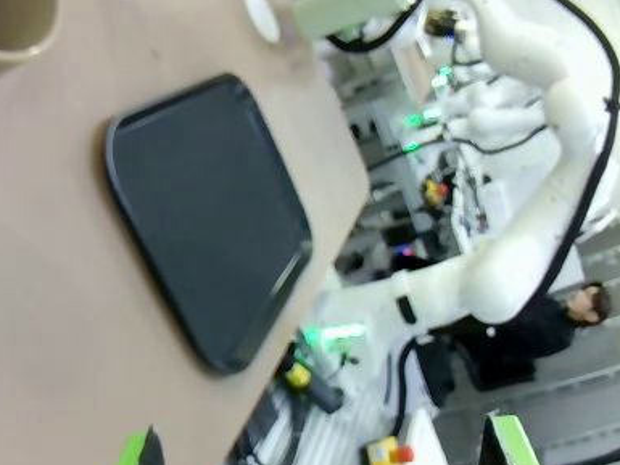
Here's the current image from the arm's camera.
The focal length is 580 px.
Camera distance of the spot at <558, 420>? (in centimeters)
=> 351.3 centimeters or so.
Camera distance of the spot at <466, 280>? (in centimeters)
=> 100.1 centimeters or so.
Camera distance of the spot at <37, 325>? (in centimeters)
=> 36.1 centimeters or so.
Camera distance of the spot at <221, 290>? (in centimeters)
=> 57.5 centimeters or so.
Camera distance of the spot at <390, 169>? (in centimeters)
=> 242.3 centimeters or so.
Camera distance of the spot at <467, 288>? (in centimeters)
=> 99.5 centimeters or so.
